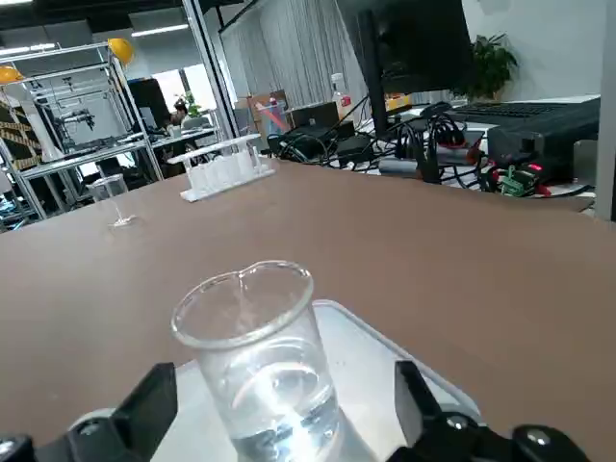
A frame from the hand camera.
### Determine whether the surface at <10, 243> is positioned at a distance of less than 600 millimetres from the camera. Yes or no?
No.

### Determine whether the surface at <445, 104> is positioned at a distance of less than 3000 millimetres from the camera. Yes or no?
Yes.

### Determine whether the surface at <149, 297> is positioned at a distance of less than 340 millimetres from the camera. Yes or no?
No.

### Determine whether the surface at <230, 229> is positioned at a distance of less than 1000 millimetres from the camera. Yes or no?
Yes.

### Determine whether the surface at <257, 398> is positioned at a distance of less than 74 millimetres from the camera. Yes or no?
No.

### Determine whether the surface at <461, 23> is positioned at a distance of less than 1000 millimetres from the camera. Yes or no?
Yes.

